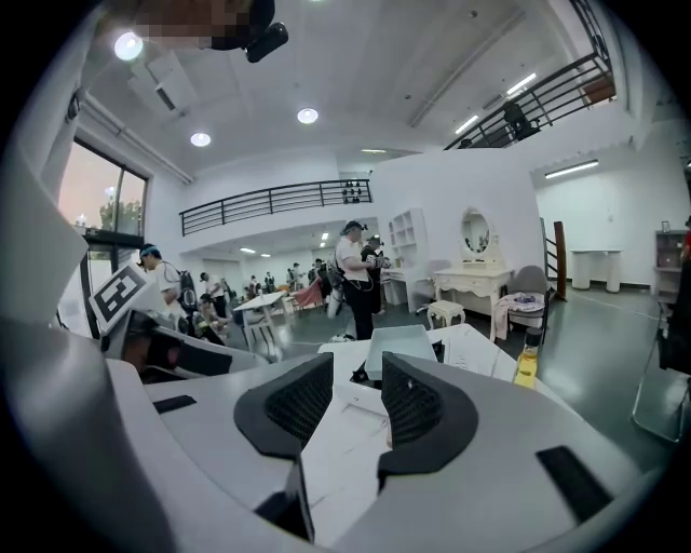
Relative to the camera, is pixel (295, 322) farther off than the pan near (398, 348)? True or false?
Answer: true
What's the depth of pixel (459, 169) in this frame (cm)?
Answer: 177 cm
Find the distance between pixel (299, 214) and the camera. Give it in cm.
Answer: 428 cm
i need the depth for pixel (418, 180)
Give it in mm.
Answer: 2617 mm
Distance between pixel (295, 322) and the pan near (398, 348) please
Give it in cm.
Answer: 341 cm
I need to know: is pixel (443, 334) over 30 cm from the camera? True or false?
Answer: true
